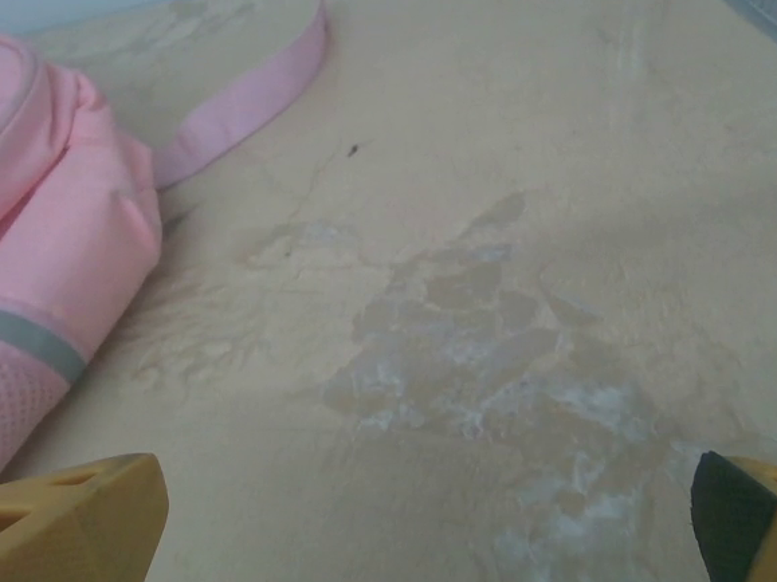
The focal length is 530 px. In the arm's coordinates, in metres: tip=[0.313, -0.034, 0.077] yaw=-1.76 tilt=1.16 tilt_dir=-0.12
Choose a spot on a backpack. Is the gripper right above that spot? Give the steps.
Backpack: at (82, 183)
Going straight down, the gripper lands at: (473, 572)
Gap right in the image ≈ -0.138 m
Gap up in the image ≈ 0.127 m
Image right, in the arm's axes = (cos(yaw), sin(yaw)) = (cos(-1.76), sin(-1.76)) = (-0.188, -0.982)
Image up, in the arm's axes = (-sin(yaw), cos(yaw)) = (0.982, -0.188)
Move = gap right * image right + gap up * image up = -0.138 * (-0.188, -0.982) + 0.127 * (0.982, -0.188) = (0.151, 0.112) m
Goal = tip + move = (0.313, -0.034) + (0.151, 0.112) = (0.464, 0.078) m
Distance to move = sqrt(0.151^2 + 0.112^2) = 0.188 m
Lined up (within 0.02 m)? 0.188 >= 0.02, so no
